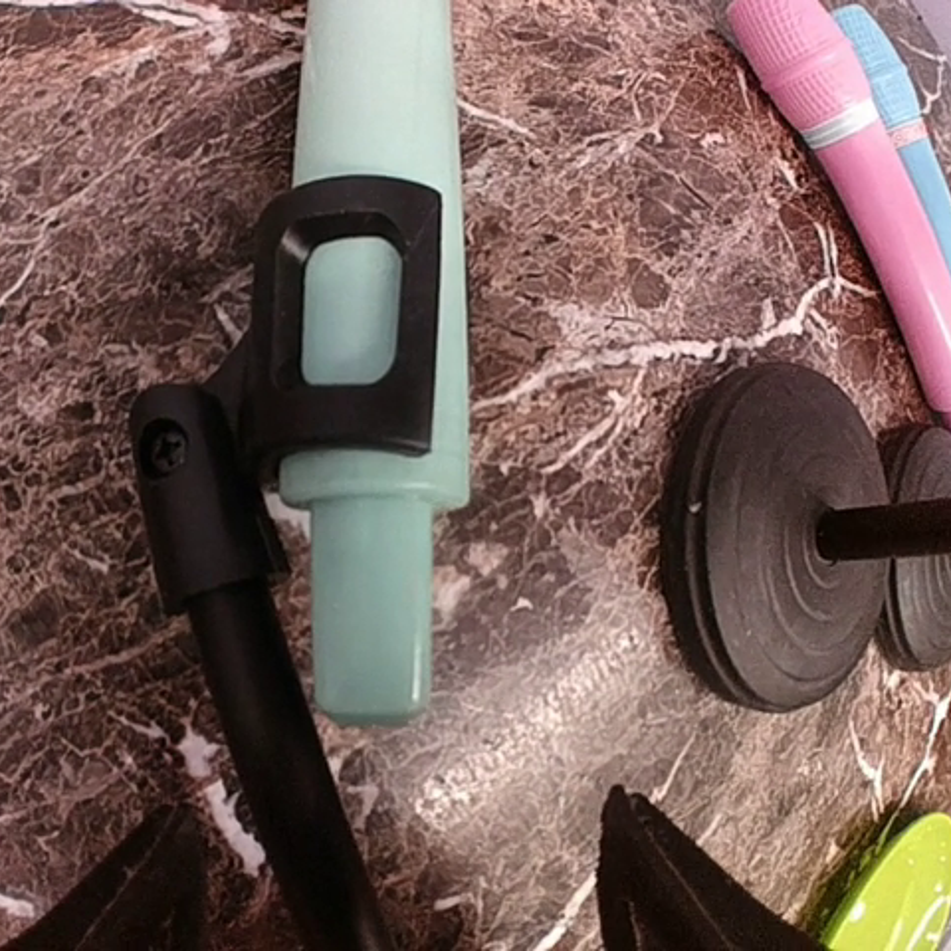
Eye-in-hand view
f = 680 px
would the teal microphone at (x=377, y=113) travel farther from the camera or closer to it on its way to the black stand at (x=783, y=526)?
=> farther
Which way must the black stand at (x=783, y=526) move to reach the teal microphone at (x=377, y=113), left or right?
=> left
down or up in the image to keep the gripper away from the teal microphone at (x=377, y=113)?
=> down
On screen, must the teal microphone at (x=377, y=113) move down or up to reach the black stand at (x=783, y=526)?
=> down
